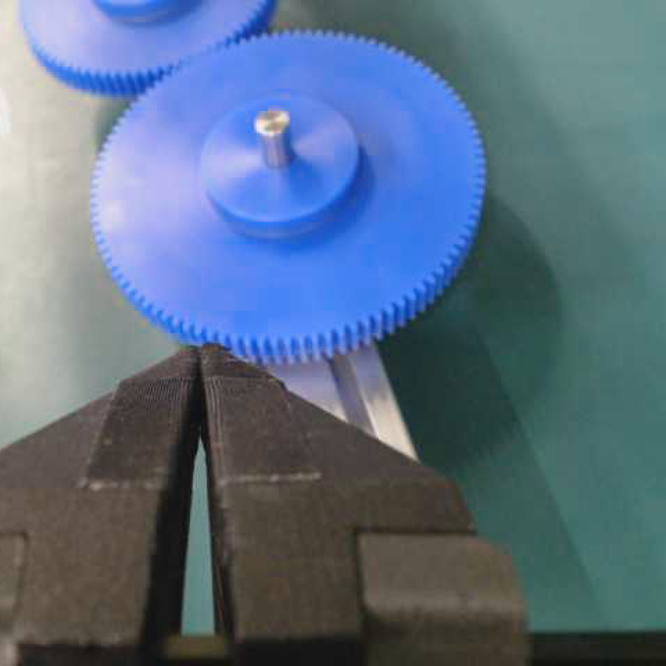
width (the small gear at pixel 286,193) - 14.5 centimetres
the small gear at pixel 286,193 distance from lens - 32.3 centimetres
